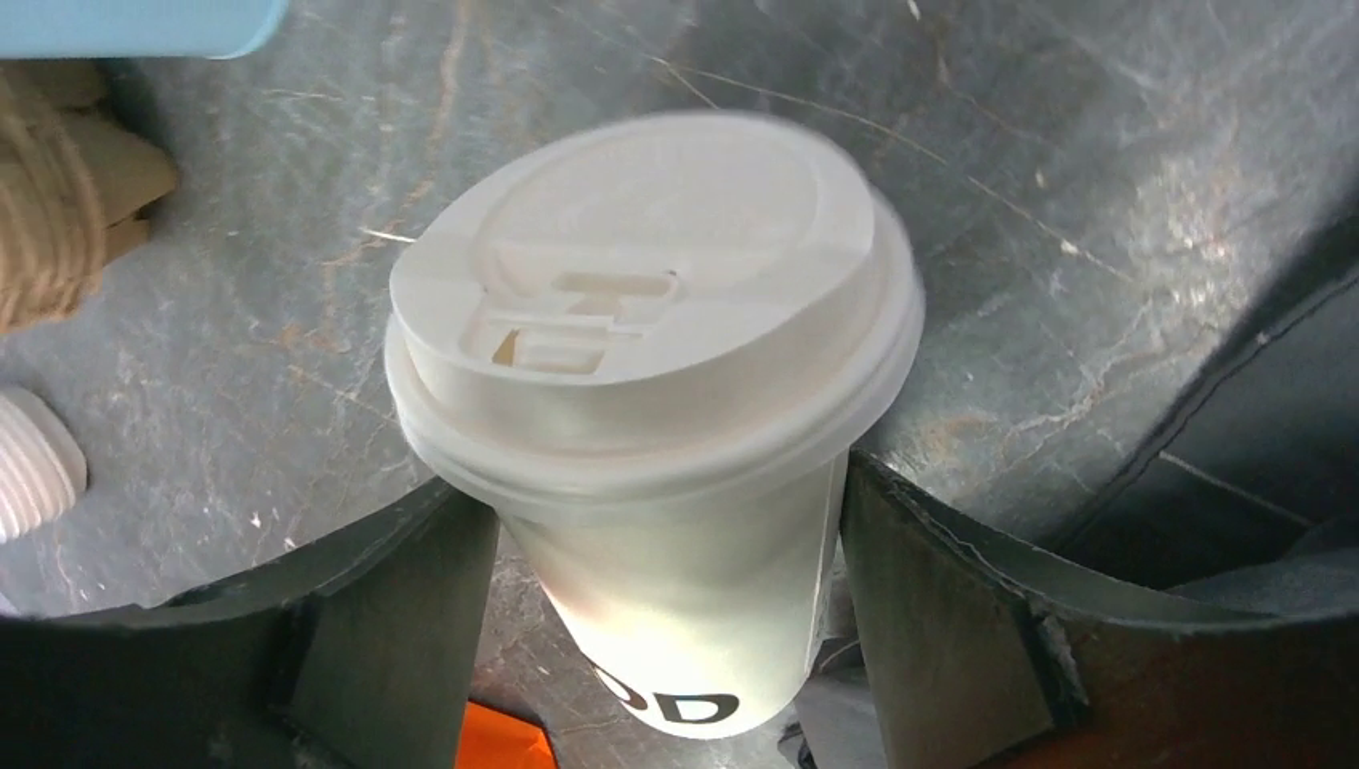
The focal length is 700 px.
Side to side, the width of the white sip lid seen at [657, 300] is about eighty-three millimetres.
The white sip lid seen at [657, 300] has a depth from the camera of one hundred millimetres.
